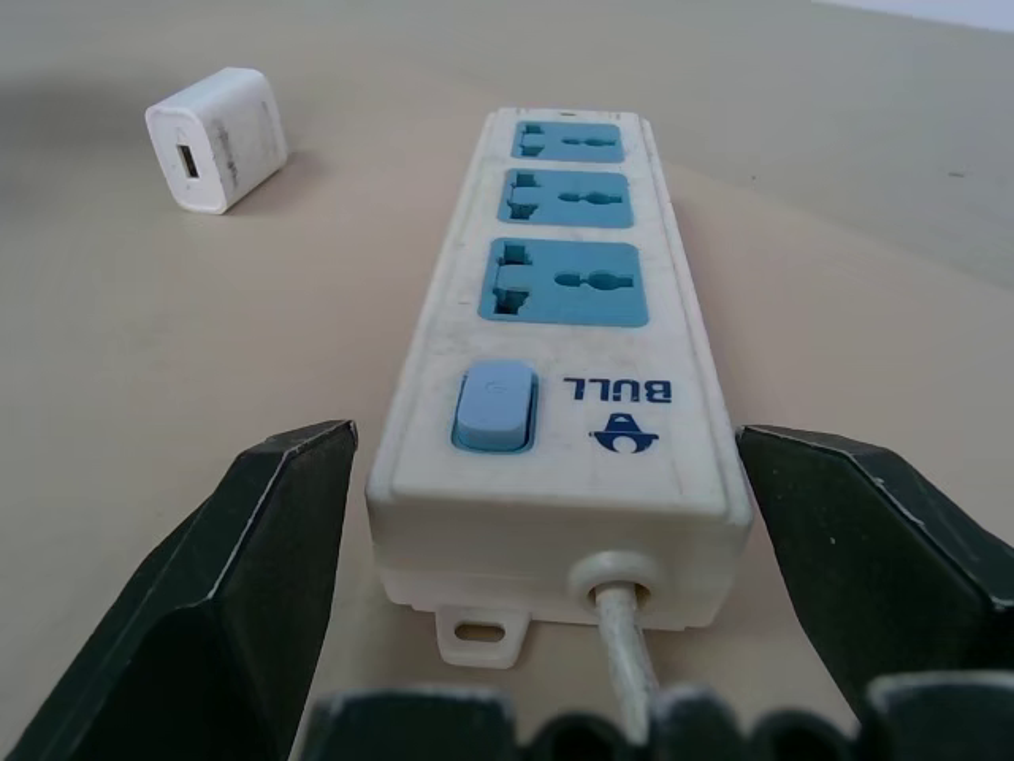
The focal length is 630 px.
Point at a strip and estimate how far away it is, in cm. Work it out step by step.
Position in the image: (564, 363)
Endpoints: (409, 352), (739, 459)
Apparent span = √((739 − 409)² + (459 − 352)²) = 347 px
Real span ≈ 5.6 cm
Distance = focal length × real span / apparent span = 630 × 5.6 / 347 = 10.2 cm
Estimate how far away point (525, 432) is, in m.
0.095
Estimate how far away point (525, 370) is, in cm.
10.2
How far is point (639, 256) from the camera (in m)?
0.135
